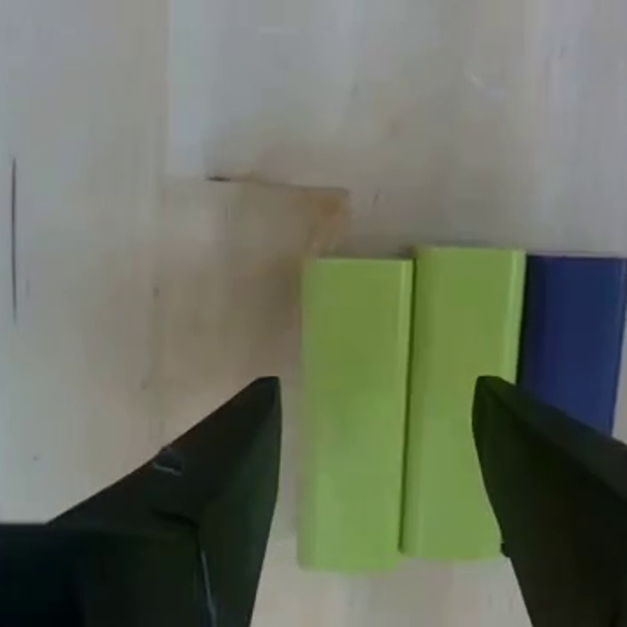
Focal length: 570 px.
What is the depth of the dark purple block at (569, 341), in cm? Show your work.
Physical size ≈ 2.4 cm
Endpoints: (522, 336), (623, 347)
Size in pixels = √((623 − 522)² + (347 − 336)²) = 102 px
Depth = focal length × physical size ÷ size in pixels = 570 × 2.4 ÷ 102 = 13.4 cm
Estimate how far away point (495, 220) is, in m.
0.139
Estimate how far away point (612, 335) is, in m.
0.132
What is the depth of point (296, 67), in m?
0.131
